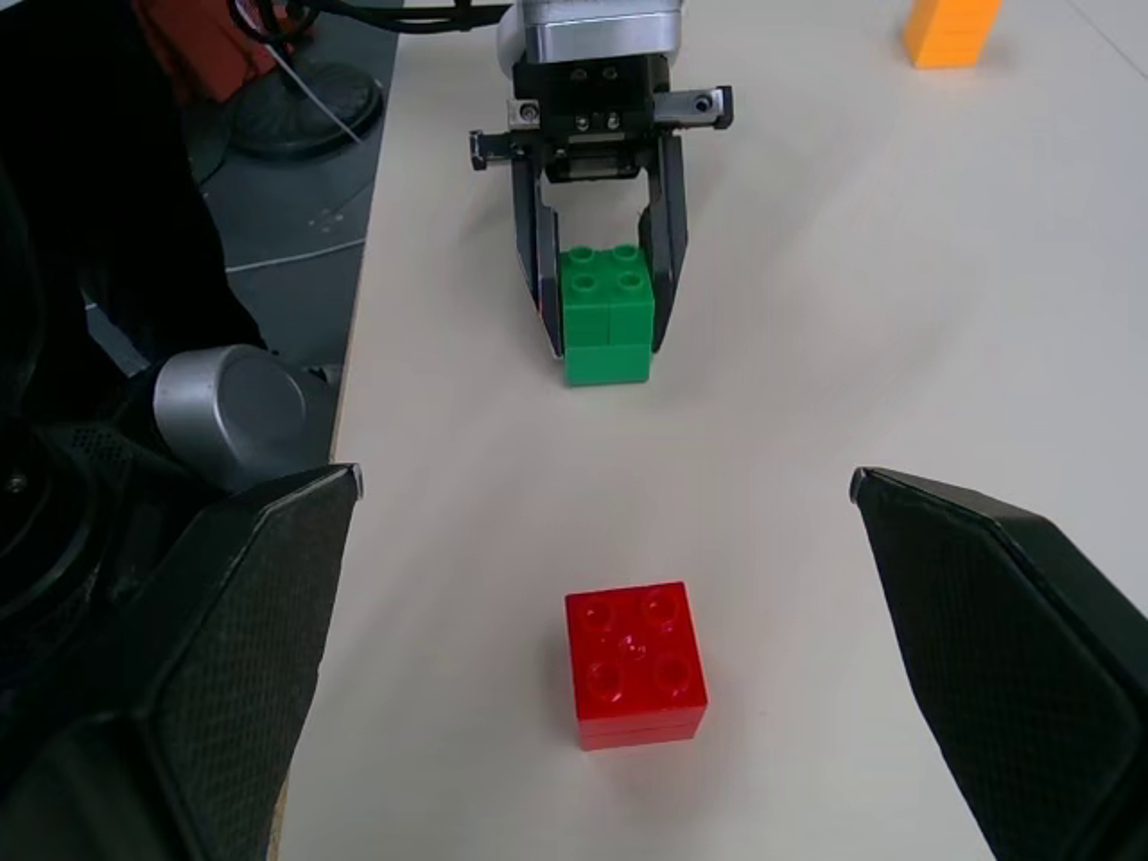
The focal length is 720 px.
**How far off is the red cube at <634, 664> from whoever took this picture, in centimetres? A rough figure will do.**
Approx. 17 cm.

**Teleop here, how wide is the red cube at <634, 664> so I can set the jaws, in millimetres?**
Approx. 31 mm.

